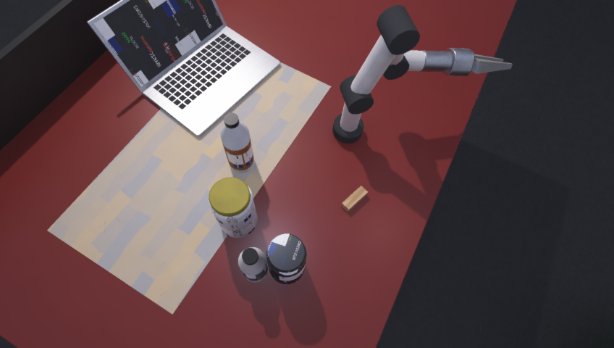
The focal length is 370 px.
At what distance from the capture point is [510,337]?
157.8 centimetres

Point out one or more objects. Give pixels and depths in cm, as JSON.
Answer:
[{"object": "bottle", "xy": [237, 144], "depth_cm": 78.4}, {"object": "laptop", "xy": [183, 57], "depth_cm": 103.5}, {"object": "jar", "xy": [286, 258], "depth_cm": 69.1}, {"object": "block", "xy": [354, 199], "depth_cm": 86.7}]

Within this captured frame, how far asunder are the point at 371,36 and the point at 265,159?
52.4 cm

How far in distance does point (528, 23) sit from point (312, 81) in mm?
2131

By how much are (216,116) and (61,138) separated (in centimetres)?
38.6

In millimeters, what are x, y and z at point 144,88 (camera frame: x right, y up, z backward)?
(-433, 229, -984)

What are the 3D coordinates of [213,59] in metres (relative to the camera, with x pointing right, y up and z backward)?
(-0.261, 0.320, -1.038)

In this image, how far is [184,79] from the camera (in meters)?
1.005

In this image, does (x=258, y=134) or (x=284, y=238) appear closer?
(x=284, y=238)

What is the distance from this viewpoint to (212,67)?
1027 mm

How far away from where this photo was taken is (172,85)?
3.261ft

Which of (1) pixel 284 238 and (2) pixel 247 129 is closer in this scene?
(1) pixel 284 238

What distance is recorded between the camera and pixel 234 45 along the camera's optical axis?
1.065m

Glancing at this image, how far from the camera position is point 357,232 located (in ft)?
2.788

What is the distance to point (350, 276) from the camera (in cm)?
80.5

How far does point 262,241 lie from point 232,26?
0.672 metres

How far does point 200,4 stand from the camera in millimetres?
1018

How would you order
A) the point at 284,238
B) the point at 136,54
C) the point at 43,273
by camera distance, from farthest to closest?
the point at 136,54, the point at 43,273, the point at 284,238
